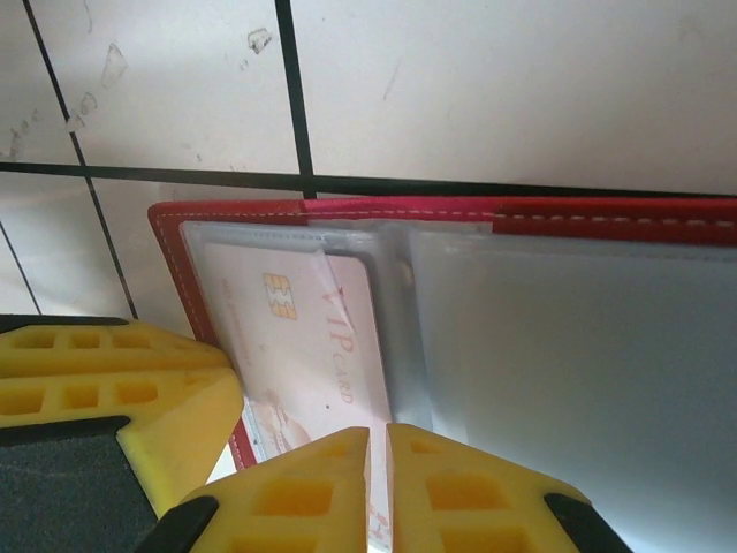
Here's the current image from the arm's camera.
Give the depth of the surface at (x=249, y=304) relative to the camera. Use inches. I'd estimate 5 inches.
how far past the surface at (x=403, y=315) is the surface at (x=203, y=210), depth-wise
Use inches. That's about 1 inch.
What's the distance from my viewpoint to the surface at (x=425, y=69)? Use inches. It's about 3 inches away.
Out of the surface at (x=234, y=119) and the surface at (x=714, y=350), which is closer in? The surface at (x=714, y=350).
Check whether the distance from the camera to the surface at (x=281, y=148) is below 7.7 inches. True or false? True.
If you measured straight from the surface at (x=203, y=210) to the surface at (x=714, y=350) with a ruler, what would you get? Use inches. Straight line: 5 inches.
